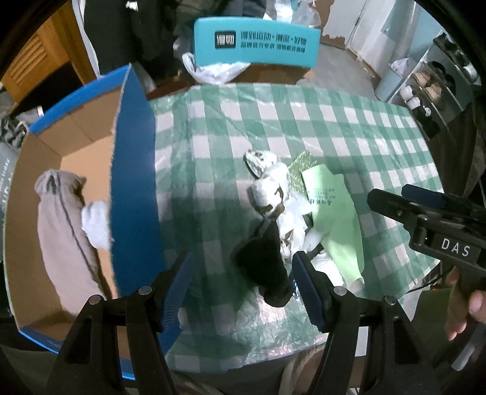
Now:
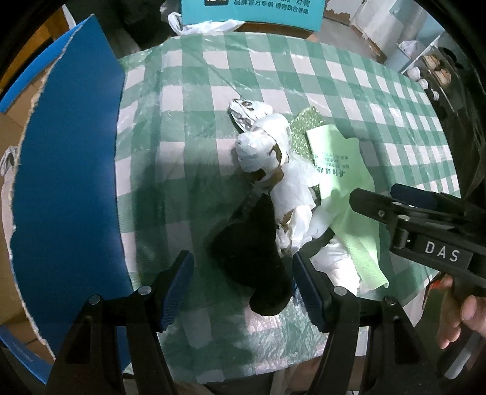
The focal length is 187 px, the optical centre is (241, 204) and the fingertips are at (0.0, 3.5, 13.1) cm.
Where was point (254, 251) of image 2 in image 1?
[266, 260]
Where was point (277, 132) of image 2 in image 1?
[280, 178]
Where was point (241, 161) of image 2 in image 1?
[256, 199]
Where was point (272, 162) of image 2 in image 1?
[277, 199]
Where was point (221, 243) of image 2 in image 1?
[243, 255]
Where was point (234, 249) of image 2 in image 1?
[253, 257]
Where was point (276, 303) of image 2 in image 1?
[282, 297]
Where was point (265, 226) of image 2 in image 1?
[273, 242]
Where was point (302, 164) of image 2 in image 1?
[298, 198]
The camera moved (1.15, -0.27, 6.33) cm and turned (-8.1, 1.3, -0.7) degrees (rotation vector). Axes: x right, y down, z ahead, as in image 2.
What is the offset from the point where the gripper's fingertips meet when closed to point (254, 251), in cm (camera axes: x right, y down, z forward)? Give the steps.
In image 1: (266, 260)
Lens distortion: too large to triangulate
Depth by eye ≈ 12.0 cm
Right of the camera = (x − centre x) × depth / focal length = (254 − 241) × 12.0 / 187 = 0.8 cm
Down from the camera = (y − centre y) × depth / focal length = (251 − 204) × 12.0 / 187 = 3.0 cm
Offset = (right, down, depth) − fingertips = (0.8, 3.0, 12.0) − (0.0, 3.5, 13.1) = (0.8, -0.5, -1.1) cm
Between the fingers? yes
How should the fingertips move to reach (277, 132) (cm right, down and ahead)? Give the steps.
In image 1: (280, 178)
Lens distortion: too large to triangulate
Depth by eye ≈ 12.7 cm
Right of the camera ≈ 2.6 cm
Down from the camera ≈ -5.2 cm
Offset = (right, down, depth) − fingertips = (2.6, -5.2, 12.7) − (0.0, 3.5, 13.1) = (2.6, -8.7, -0.4) cm
Between the fingers? no
